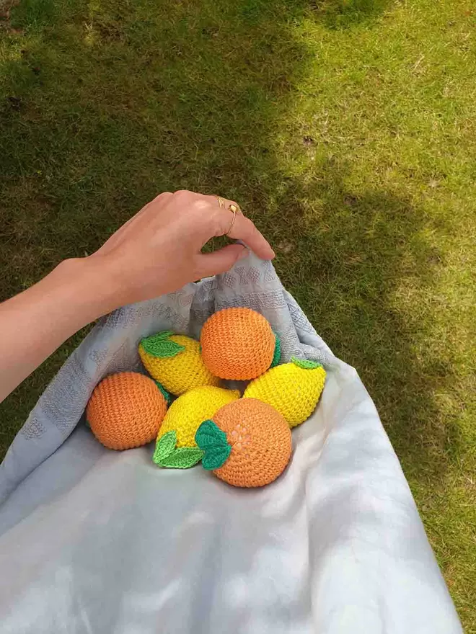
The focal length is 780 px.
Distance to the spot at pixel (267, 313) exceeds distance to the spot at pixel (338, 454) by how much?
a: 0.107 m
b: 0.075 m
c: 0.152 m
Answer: a
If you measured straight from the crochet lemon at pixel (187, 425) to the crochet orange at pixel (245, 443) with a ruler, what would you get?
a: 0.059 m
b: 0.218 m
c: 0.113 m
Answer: a
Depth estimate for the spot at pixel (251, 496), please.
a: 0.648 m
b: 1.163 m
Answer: a
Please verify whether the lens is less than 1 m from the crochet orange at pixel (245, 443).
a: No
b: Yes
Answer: b
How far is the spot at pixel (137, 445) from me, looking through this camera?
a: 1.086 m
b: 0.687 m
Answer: b
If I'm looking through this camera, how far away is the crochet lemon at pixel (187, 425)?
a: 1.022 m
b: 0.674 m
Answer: b
